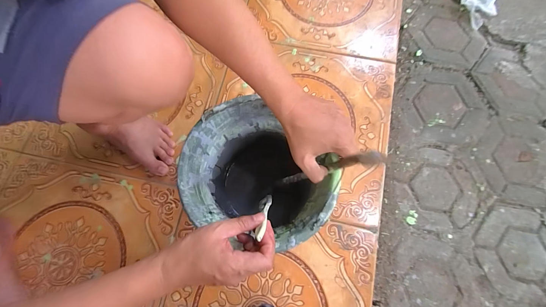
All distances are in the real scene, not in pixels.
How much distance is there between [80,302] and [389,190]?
21.80 inches

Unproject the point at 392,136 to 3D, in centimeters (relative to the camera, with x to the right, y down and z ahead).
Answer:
(27.6, -3.9, 62.7)

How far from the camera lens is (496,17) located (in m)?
0.70

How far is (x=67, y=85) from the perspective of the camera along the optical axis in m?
0.24

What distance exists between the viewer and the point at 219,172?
0.54m

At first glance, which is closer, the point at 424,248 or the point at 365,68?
the point at 424,248

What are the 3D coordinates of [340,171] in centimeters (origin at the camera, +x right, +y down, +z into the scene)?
(10.1, 2.7, 40.5)

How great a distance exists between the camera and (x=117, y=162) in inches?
23.18

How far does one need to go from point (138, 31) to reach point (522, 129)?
78.8 centimetres

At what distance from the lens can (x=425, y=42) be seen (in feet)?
2.25

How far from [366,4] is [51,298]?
0.84 meters

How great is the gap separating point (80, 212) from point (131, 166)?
0.14 meters

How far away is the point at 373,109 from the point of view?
0.62 meters

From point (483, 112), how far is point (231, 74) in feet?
1.98

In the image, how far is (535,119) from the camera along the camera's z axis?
628 mm

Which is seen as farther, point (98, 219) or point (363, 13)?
point (363, 13)

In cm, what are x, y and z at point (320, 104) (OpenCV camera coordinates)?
(6.6, -6.9, 37.7)

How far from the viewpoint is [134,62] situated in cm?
24.6

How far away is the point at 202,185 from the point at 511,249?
625 millimetres

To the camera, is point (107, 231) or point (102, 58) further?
point (107, 231)

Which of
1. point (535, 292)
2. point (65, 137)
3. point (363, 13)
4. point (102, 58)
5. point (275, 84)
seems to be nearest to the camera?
point (102, 58)

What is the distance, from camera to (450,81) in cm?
65.7

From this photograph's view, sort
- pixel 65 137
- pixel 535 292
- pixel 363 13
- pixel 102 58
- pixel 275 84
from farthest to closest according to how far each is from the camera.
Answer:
pixel 363 13 > pixel 65 137 > pixel 535 292 > pixel 275 84 > pixel 102 58
